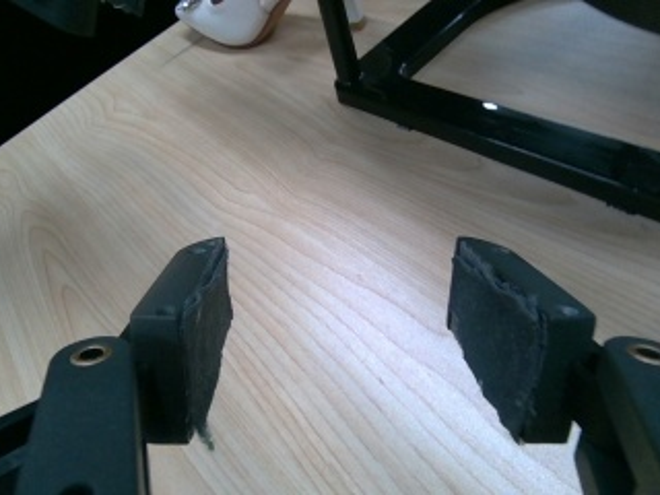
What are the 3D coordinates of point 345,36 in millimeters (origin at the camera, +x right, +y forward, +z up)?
(10, 288, 136)

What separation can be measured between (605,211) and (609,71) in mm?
109

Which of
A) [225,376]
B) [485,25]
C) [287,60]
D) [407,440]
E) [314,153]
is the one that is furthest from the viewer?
[287,60]

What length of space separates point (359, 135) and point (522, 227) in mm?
123

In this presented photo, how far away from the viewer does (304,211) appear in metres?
0.269

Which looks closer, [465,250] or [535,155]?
[465,250]

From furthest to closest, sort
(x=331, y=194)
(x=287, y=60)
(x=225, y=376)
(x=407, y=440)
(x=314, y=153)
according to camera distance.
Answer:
(x=287, y=60), (x=314, y=153), (x=331, y=194), (x=225, y=376), (x=407, y=440)

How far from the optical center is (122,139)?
0.380 metres

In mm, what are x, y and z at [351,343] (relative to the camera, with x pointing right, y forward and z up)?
(10, 210, -45)

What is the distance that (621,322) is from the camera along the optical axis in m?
0.185

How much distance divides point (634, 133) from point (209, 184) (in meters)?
0.252

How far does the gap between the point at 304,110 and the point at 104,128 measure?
0.662 ft

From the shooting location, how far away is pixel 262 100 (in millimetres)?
355

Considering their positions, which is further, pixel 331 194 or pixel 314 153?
pixel 314 153

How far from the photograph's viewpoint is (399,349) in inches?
7.96

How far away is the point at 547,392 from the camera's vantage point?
7.4 centimetres

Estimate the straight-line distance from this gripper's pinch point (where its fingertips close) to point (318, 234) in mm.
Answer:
144

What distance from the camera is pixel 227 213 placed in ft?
0.940

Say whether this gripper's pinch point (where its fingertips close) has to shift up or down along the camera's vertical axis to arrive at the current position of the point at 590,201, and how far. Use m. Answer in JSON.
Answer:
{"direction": "up", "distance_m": 0.029}

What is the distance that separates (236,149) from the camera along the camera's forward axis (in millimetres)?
326

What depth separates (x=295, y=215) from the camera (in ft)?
0.882

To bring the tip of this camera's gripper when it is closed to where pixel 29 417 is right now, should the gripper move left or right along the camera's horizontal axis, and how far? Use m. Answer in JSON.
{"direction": "left", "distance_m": 0.045}

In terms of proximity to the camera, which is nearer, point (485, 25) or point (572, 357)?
point (572, 357)

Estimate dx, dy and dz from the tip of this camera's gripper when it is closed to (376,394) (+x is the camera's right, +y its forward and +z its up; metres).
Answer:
(0.017, 0.080, -0.056)

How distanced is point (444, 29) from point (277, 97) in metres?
0.132

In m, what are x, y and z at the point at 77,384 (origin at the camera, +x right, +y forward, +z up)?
(-0.034, 0.058, -0.018)

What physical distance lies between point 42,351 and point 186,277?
9.46 inches
